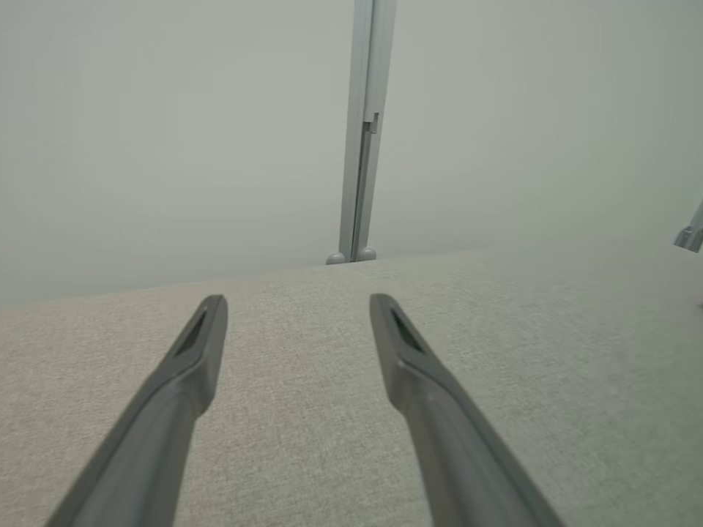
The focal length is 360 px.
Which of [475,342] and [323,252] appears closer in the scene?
[475,342]

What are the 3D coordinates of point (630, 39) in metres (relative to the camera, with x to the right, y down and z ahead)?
(0.574, -0.464, 0.796)

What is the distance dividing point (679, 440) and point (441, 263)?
0.26 meters

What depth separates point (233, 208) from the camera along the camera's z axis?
0.65 metres

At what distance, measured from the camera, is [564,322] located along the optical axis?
36.6cm

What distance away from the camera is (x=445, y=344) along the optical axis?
29.9 cm

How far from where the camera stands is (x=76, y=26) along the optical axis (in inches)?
18.23

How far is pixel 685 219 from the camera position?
1.09 metres

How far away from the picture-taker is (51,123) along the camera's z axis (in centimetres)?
49.4

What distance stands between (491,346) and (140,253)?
59.9 cm

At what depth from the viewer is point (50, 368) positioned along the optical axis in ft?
0.77

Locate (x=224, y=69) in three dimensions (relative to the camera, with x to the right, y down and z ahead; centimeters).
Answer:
(-20.2, -31.0, 55.9)

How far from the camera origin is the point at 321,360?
258 mm

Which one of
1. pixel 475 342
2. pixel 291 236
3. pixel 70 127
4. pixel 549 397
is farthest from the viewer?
pixel 291 236

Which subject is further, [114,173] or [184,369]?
[114,173]

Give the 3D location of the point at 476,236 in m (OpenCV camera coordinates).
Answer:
(0.288, -0.063, 0.881)

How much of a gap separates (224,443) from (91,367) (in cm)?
13.4

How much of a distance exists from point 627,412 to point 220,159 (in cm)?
61.5

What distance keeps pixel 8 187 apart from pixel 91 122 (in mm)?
174

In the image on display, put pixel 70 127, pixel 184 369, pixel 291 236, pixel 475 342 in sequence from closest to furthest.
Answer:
pixel 184 369 → pixel 475 342 → pixel 70 127 → pixel 291 236

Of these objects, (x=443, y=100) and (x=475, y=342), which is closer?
(x=475, y=342)

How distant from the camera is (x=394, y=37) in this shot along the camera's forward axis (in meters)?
0.64
